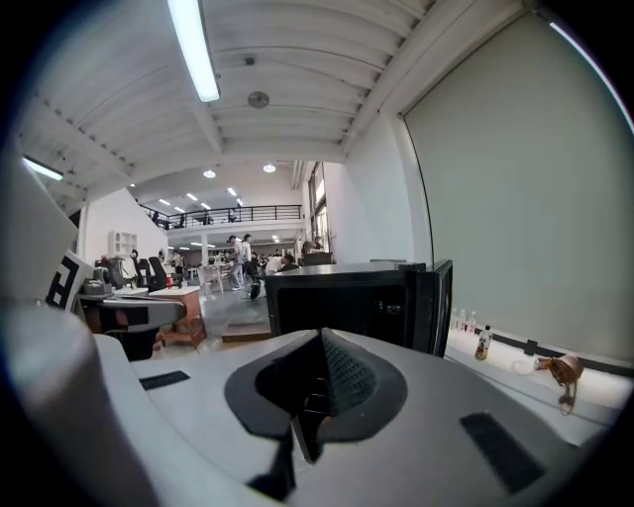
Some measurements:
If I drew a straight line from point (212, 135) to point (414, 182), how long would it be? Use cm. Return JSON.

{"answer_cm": 259.6}

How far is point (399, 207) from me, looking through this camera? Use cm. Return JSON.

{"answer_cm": 136.1}

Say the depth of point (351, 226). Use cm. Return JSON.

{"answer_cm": 245.8}

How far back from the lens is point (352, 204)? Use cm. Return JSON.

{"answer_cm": 237.2}

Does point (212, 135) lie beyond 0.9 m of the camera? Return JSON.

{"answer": true}

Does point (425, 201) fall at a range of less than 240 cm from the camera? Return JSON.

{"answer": true}

